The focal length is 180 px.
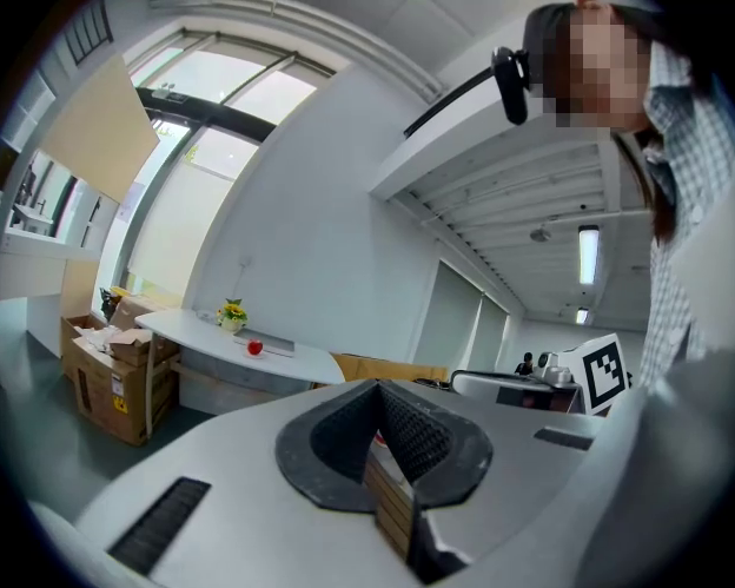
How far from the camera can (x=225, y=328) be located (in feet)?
3.20

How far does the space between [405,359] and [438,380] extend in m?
0.76

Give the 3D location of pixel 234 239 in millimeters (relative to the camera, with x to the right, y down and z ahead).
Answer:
(-1046, -428, 1190)

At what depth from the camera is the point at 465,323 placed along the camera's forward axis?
2976mm

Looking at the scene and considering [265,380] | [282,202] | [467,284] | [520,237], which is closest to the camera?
[265,380]

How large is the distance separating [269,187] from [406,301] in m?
1.80

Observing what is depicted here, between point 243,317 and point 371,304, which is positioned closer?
point 243,317

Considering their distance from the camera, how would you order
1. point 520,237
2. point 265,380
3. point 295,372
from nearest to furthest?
point 295,372
point 265,380
point 520,237

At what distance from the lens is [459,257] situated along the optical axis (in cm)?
249.5

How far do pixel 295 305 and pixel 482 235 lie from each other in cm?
246.8

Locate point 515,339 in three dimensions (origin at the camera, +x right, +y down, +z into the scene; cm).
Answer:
(417.2, 130.3, 405.1)

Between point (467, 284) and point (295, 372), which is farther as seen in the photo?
point (467, 284)

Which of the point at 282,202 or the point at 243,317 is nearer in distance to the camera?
the point at 243,317

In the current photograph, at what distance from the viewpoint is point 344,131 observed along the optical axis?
153.4cm

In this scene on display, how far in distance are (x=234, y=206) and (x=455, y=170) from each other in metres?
1.97

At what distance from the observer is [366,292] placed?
1.77 metres

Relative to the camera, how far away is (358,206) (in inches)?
65.98

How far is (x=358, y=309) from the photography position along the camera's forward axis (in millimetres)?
1734

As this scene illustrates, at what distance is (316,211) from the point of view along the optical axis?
4.869ft

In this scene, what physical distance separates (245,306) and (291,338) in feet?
1.51

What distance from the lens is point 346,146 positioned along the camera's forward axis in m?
1.56

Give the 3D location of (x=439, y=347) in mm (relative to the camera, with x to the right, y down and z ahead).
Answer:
(1147, 845, 2630)

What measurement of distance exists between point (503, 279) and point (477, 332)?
3.994ft
